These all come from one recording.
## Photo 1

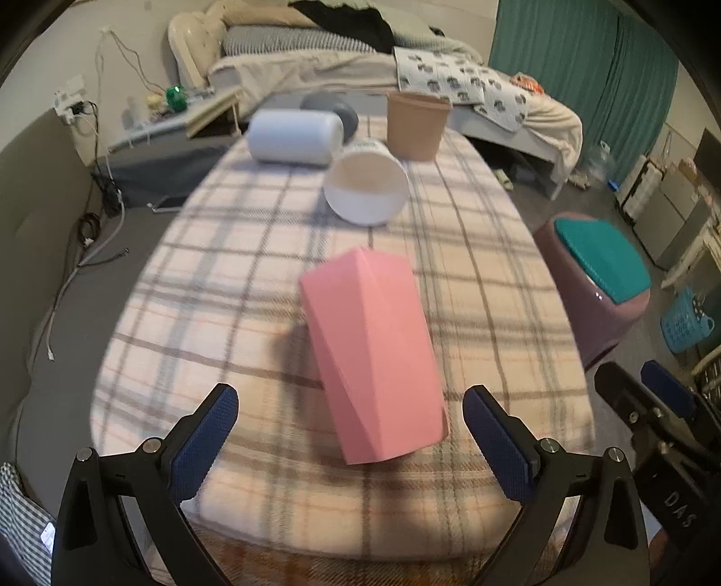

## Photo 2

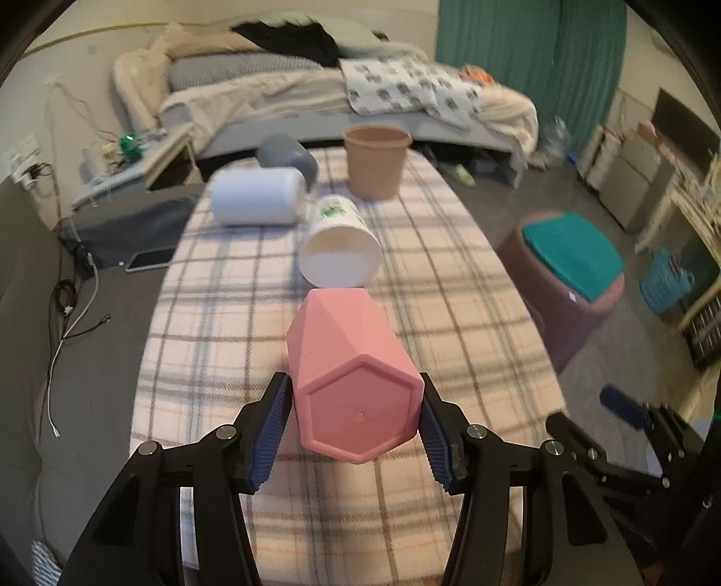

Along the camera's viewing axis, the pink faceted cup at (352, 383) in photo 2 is 9.3 cm out.
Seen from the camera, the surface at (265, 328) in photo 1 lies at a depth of 18.3 cm.
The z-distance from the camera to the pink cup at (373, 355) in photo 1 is 11.8 cm.
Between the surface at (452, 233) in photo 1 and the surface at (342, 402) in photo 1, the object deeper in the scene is the surface at (452, 233) in photo 1.
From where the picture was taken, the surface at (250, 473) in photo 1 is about 12.9 cm away.
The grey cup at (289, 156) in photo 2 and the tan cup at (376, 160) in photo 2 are 11.7 cm apart.
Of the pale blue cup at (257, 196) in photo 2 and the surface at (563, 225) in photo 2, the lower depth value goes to the pale blue cup at (257, 196) in photo 2.
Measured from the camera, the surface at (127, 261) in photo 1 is 47.6 cm away.
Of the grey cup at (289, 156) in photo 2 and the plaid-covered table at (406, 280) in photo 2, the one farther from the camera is the grey cup.
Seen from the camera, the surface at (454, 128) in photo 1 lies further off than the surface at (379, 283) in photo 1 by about 93.4 cm.
